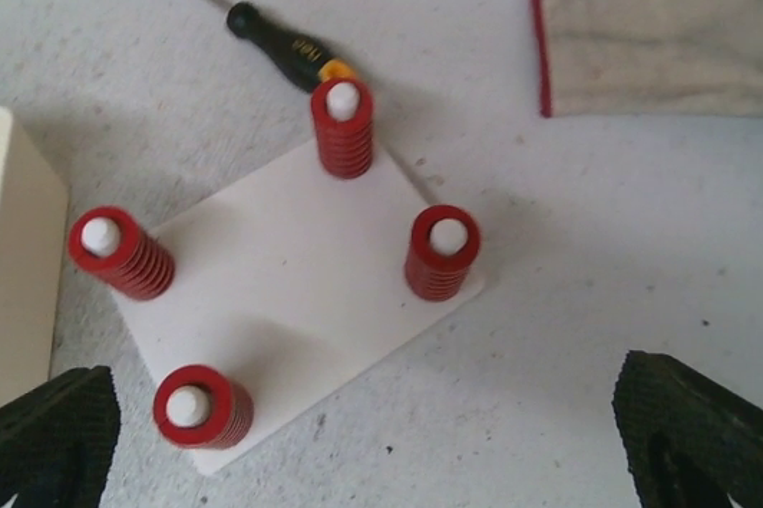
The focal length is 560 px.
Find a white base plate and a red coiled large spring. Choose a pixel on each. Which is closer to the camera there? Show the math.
White base plate: at (290, 297), depth ≈ 28.9 cm
Red coiled large spring: at (443, 251), depth ≈ 23.0 cm
Comparison: 23.0 < 28.9
Answer: red coiled large spring
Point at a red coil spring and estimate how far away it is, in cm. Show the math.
Pixel: (136, 269)
Opposite edges: (99, 278), (143, 231)
Size in pixels = √((143 − 99)² + (278 − 231)²) = 64 px
Physical size ≈ 2.6 cm
Distance = focal length × physical size ÷ size in pixels = 560 × 2.6 ÷ 64 = 22.8 cm
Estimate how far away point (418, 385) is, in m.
0.270
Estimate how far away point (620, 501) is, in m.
0.250
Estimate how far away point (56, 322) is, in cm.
28.6
